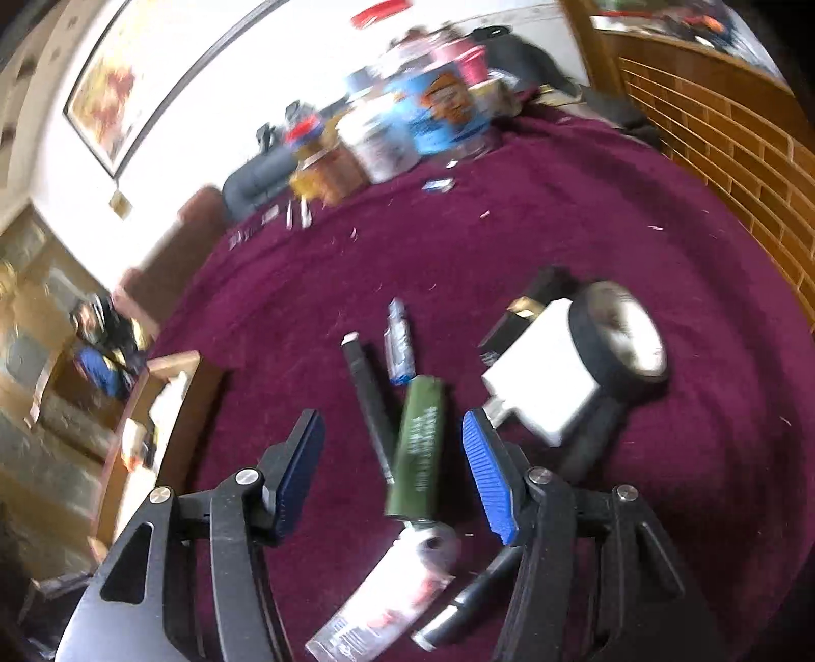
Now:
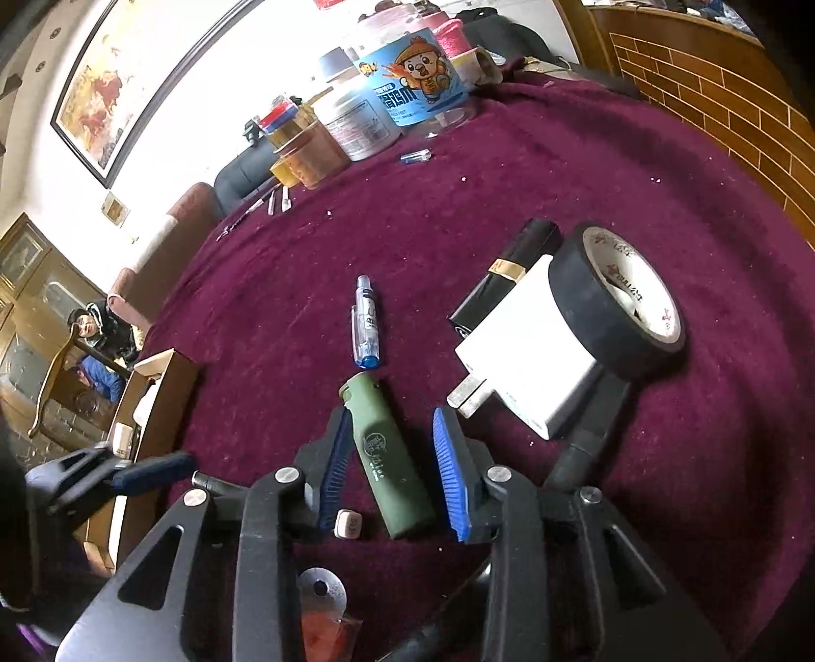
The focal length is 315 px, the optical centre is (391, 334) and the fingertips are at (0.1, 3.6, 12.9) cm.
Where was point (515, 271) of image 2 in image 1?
[533, 307]
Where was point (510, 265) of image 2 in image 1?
[529, 301]
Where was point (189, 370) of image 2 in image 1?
[211, 374]
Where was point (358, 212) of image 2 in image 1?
[384, 236]
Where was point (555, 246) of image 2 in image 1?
[568, 289]
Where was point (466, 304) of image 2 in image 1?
[492, 335]
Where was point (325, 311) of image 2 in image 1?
[358, 329]
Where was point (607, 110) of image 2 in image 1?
[617, 156]
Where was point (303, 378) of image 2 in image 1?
[338, 389]
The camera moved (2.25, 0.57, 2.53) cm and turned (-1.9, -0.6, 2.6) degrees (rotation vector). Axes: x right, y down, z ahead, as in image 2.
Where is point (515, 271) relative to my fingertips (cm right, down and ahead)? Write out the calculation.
Same point in image 1: (533, 307)
Lens distortion: too large to triangulate
Depth by eye ~ 13.0 cm
Right of the camera ~ 5.5 cm
Down from the camera ~ -2.8 cm
Offset = (right, down, depth) - fingertips = (5.5, -2.8, 13.0) - (0.1, 3.6, 12.9) = (5.4, -6.4, 0.1) cm
Between the fingers? no
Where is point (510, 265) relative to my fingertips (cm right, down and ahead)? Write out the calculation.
Same point in image 1: (529, 301)
Lens distortion: too large to triangulate
Depth by eye ~ 13.3 cm
Right of the camera ~ 5.4 cm
Down from the camera ~ -3.2 cm
Offset = (right, down, depth) - fingertips = (5.4, -3.2, 13.3) - (0.1, 3.6, 12.9) = (5.3, -6.8, 0.4) cm
Between the fingers? no
